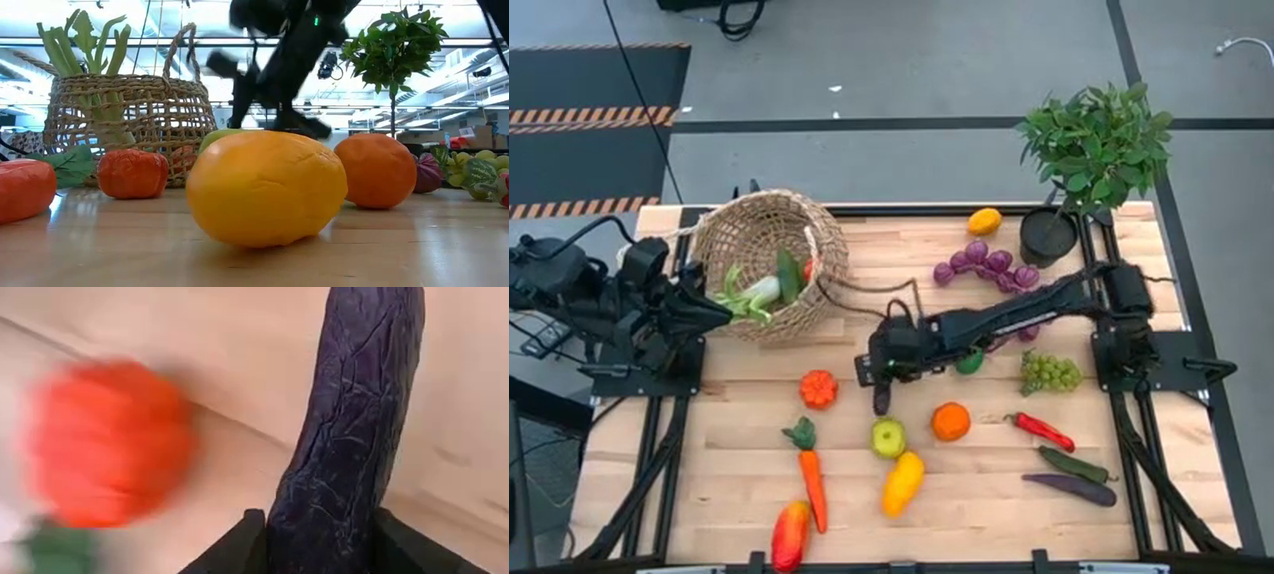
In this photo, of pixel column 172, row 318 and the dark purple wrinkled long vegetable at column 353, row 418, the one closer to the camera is the dark purple wrinkled long vegetable at column 353, row 418.
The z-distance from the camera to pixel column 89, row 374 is 17.2 centimeters.
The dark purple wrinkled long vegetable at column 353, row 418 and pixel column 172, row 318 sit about 14.8 centimeters from each other.
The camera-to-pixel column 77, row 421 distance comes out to 16.7 centimeters.
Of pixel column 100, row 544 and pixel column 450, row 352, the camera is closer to pixel column 450, row 352.
